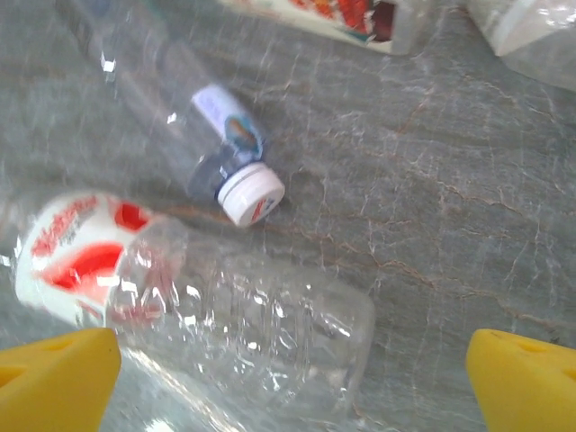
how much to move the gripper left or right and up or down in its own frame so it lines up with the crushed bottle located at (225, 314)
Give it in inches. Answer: 1 left, 1 down
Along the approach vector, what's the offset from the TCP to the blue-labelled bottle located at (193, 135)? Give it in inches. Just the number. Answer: 4
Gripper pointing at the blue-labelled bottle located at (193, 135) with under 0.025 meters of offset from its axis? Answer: No.
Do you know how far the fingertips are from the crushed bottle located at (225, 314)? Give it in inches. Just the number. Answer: 2
